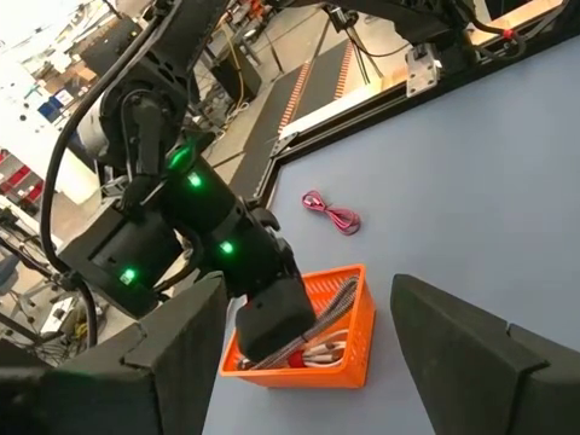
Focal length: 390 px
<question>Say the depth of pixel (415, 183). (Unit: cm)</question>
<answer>52.9 cm</answer>
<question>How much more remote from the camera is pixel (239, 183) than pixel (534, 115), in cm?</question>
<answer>268.3 cm</answer>
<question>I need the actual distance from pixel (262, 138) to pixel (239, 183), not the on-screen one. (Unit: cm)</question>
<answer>58.0 cm</answer>
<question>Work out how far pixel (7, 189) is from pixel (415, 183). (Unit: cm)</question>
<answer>547.3 cm</answer>
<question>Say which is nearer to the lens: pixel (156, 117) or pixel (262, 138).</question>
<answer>pixel (156, 117)</answer>
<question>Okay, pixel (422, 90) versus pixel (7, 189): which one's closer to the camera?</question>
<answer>pixel (422, 90)</answer>
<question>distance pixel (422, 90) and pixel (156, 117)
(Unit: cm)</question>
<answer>50.7 cm</answer>
